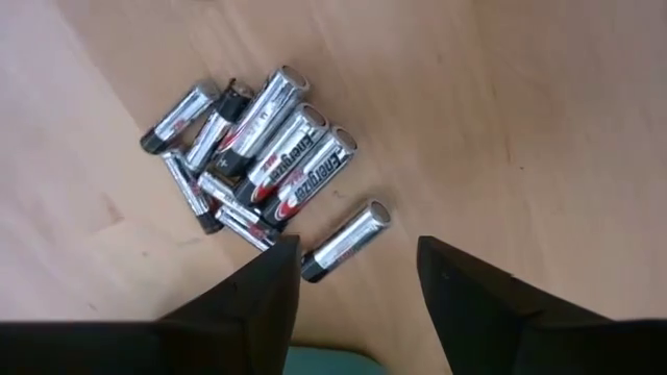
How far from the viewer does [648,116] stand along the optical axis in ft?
0.338

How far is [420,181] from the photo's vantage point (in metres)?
0.131

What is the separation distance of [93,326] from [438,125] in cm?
11.1

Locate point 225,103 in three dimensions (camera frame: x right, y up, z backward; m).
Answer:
(-0.041, 0.033, -0.126)

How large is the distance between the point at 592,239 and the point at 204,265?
0.588 ft

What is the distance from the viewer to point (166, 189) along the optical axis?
0.163 meters

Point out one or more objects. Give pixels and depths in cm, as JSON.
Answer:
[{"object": "batteries", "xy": [264, 157], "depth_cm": 12.9}]

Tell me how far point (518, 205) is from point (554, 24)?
0.202ft

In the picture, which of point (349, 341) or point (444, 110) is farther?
point (349, 341)

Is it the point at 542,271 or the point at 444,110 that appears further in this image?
the point at 542,271

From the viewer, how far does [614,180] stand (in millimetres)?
114

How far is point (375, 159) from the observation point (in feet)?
0.429

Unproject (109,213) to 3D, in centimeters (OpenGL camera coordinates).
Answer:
(-12.2, -1.2, -18.1)

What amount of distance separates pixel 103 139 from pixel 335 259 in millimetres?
122

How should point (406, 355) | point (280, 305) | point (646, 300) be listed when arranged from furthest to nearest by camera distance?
point (406, 355) → point (646, 300) → point (280, 305)

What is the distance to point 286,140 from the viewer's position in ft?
0.406

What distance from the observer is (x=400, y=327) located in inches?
6.76

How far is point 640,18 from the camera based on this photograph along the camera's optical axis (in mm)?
93
